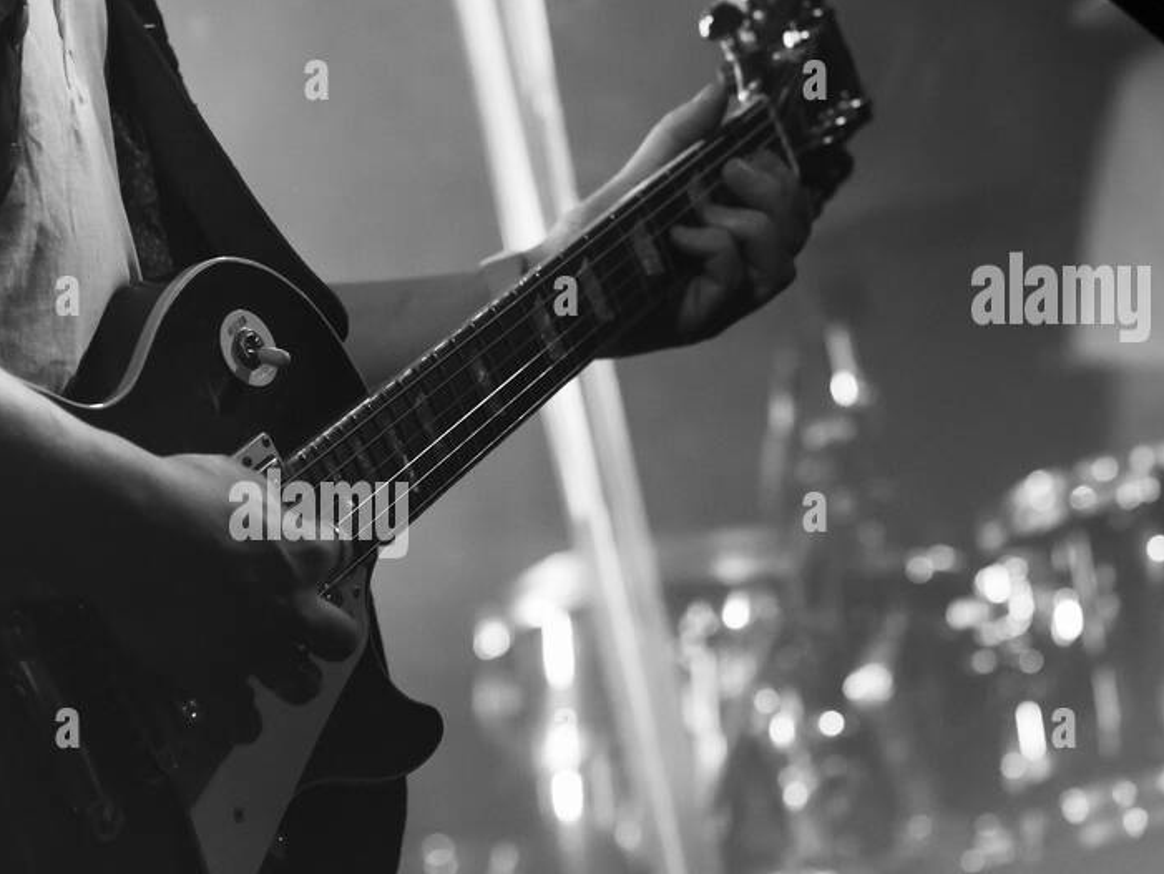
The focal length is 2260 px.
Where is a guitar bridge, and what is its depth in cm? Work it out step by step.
Pixel: (53, 725)
Edge pixels: (7, 617), (110, 839)
Span in the image = √((110 - 7)² + (839 - 617)²) = 245 px
Physical span ≈ 13.8 cm
Depth = focal length · physical span / span in the image = 2260 · 13.8 / 245 = 127.3 cm
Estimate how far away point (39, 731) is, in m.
1.258
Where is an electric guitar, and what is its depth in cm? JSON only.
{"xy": [47, 743], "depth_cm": 126.1}
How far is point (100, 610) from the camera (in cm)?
129.8
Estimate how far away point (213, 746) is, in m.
1.347
